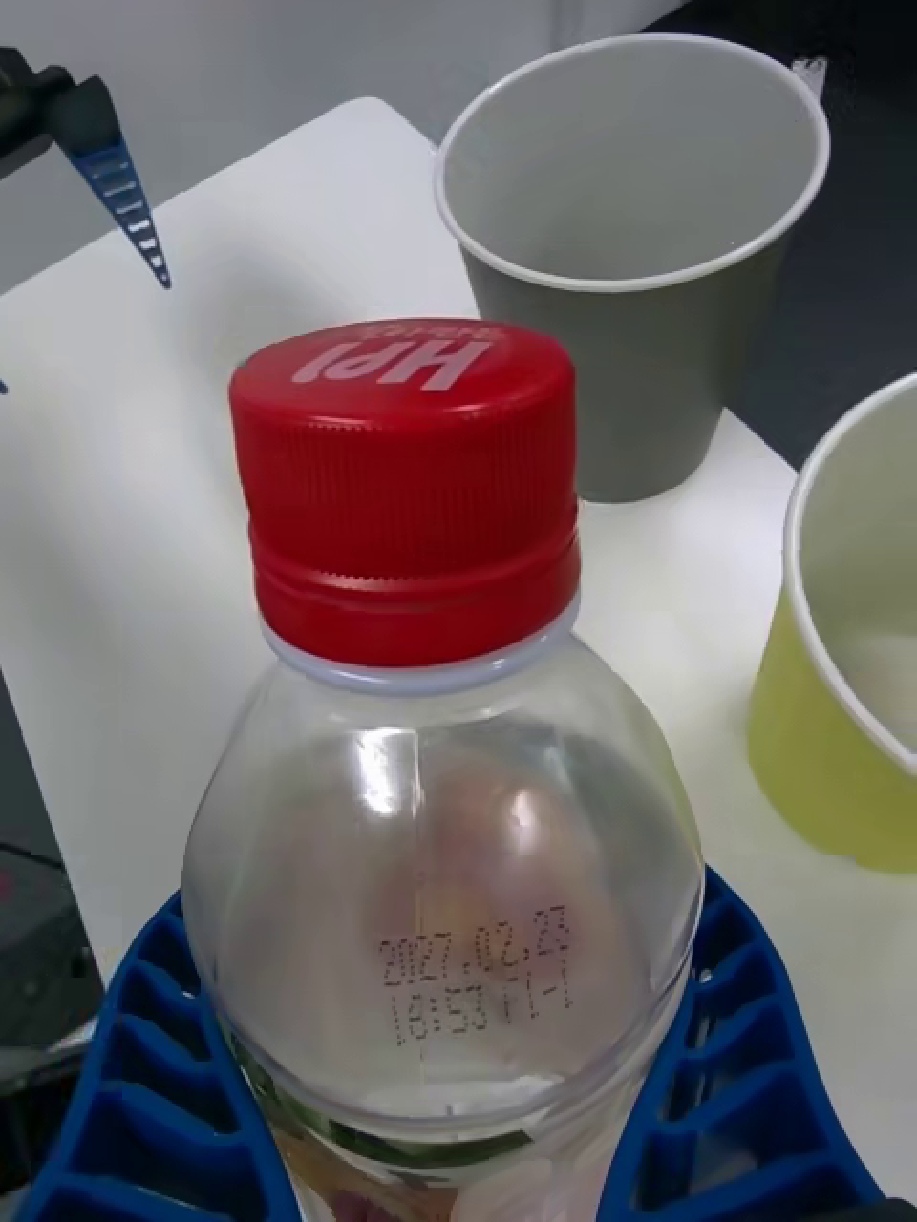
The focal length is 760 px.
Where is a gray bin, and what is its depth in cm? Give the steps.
Position in the image: (629, 384)
Opposite edges: (436, 173), (762, 315)
Apparent size = √((762 − 436)² + (315 − 173)²) = 356 px
Physical size ≈ 20.2 cm
Depth = focal length × physical size ÷ apparent size = 760 × 20.2 ÷ 356 = 43.1 cm
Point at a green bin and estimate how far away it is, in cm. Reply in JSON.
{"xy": [843, 726], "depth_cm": 28.0}
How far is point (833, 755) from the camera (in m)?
0.312
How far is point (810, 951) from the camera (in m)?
0.429
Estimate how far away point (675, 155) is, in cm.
48.5
